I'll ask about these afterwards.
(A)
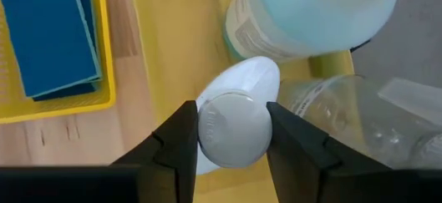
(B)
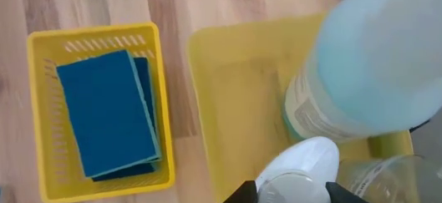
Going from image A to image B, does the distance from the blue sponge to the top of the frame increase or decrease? increase
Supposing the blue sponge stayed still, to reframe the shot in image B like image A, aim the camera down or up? down
